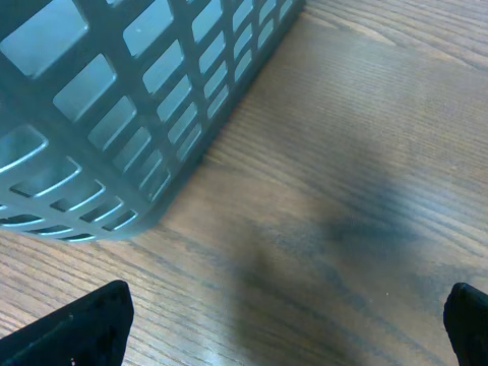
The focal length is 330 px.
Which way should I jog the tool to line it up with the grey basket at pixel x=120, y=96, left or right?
Left.
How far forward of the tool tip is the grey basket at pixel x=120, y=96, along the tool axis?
5.8 cm.
